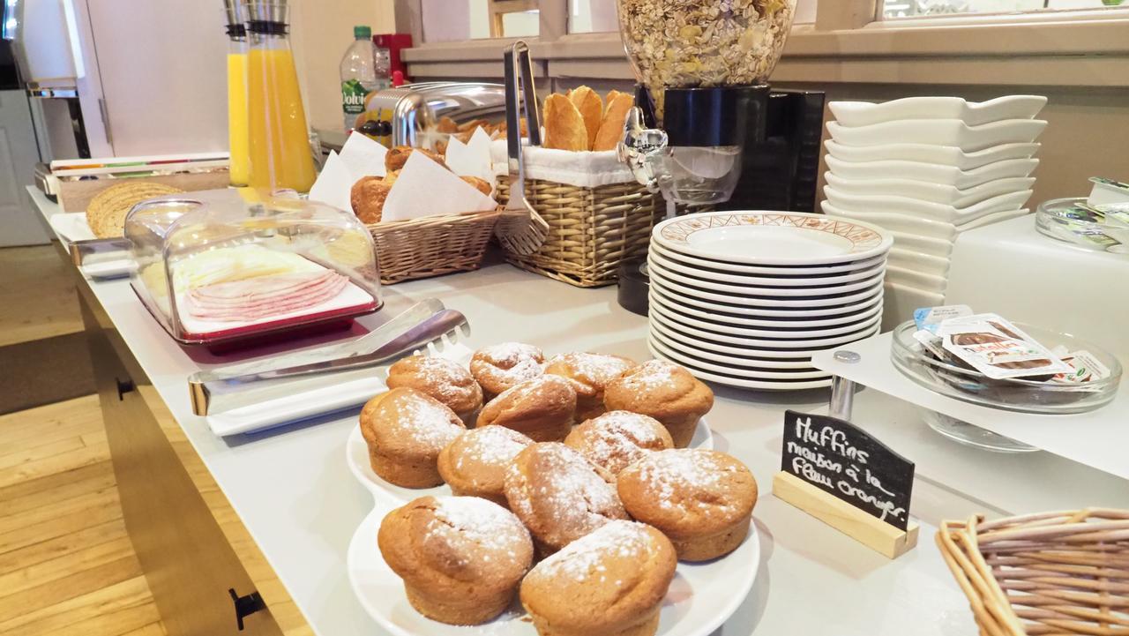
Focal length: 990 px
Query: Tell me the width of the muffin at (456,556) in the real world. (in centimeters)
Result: 6.6 cm
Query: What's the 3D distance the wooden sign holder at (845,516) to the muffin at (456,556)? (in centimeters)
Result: 21.3 cm
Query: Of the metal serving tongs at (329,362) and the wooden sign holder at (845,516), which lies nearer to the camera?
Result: the wooden sign holder
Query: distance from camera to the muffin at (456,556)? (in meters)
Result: 0.431 m
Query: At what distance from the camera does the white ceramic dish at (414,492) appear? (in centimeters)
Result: 52.9 cm
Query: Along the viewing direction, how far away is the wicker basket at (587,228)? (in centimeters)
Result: 90.7 cm
